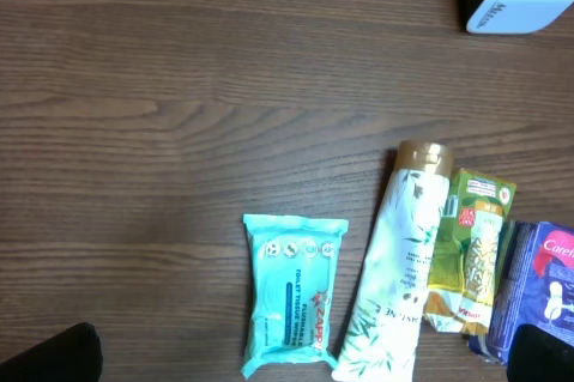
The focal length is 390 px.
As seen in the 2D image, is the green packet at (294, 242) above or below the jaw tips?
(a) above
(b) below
a
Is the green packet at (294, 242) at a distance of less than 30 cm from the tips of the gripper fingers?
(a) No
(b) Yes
b
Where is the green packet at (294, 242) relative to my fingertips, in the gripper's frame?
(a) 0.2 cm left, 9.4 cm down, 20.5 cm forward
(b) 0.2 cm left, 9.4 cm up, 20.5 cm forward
a
